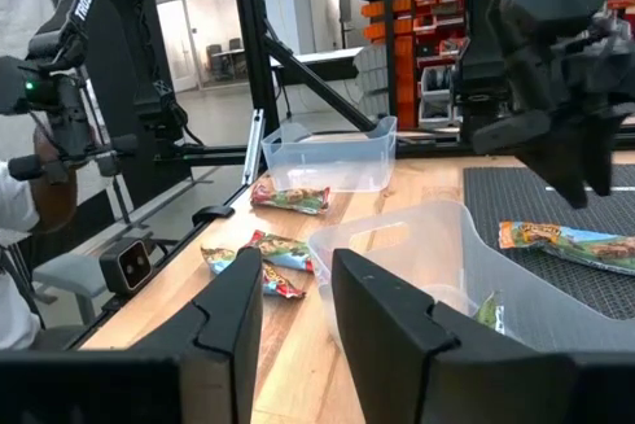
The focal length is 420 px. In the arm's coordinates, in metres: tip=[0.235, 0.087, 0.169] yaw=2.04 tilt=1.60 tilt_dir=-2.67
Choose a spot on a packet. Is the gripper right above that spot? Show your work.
Packet: pixel (634, 256)
Going straight down, the gripper lands: below the picture
Offset right in the picture ≈ 0.286 m
Offset up in the picture ≈ 0.218 m
Picture right, in the arm's axes = (cos(yaw), sin(yaw)) = (cos(2.04), sin(2.04)) = (-0.452, 0.892)
Picture up, in the arm's axes = (-sin(yaw), cos(yaw)) = (-0.892, -0.452)
Move = offset right × picture right + offset up × picture up = 0.286 × (-0.452, 0.892) + 0.218 × (-0.892, -0.452) = (-0.324, 0.157) m
Target = tip + move = (0.235, 0.087) + (-0.324, 0.157) = (-0.089, 0.244) m
Distance to move = √((-0.324)² + 0.157²) = 0.360 m
Lined up (within 0.02 m)? 0.360 ≥ 0.02, so no
